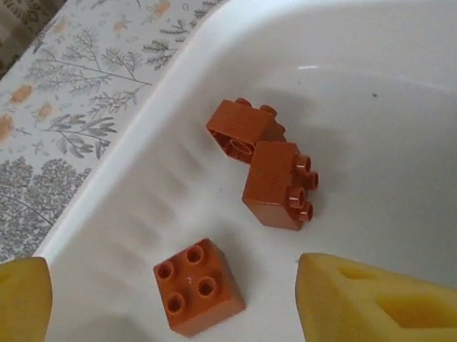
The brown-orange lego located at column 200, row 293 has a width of 0.03 meters.
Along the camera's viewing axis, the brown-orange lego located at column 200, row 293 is 0.18 meters out.
